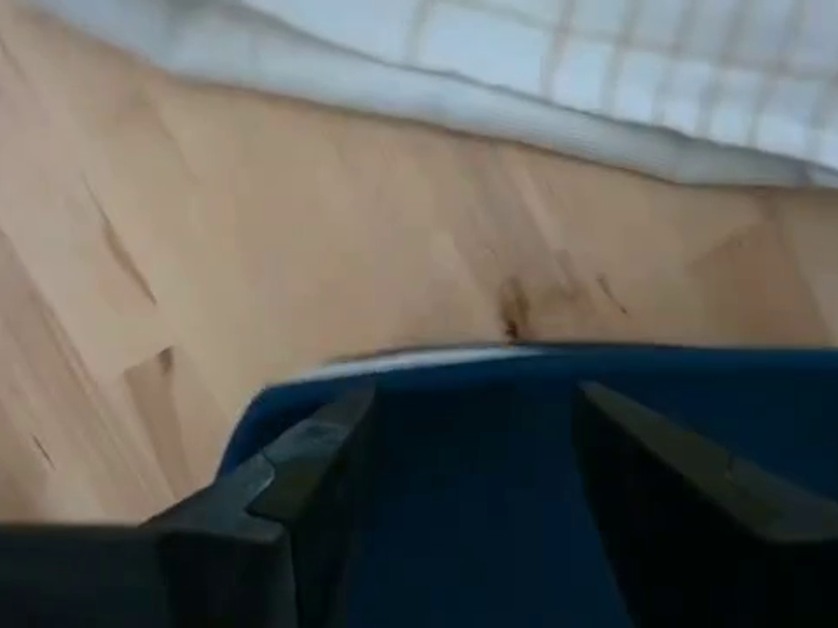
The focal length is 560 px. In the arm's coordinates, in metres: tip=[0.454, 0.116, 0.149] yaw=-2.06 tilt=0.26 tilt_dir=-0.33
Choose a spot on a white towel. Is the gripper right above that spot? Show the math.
White towel: pixel (770, 93)
Where the gripper would land: (467, 318)
Gap right in the picture ≈ 0.130 m
Gap up in the picture ≈ 0.100 m
Picture right, in the arm's axes = (cos(yaw), sin(yaw)) = (cos(-2.06), sin(-2.06)) = (-0.470, -0.883)
Picture up, in the arm's axes = (-sin(yaw), cos(yaw)) = (0.883, -0.470)
Move = gap right × picture right + gap up × picture up = 0.130 × (-0.470, -0.883) + 0.100 × (0.883, -0.470) = (0.027, -0.162) m
New position = tip + move = (0.454, 0.116) + (0.027, -0.162) = (0.481, -0.046) m
Length of the move = √(0.027² + (-0.162)²) = 0.164 m
Lined up (within 0.02 m)? 0.164 ≥ 0.02, so no
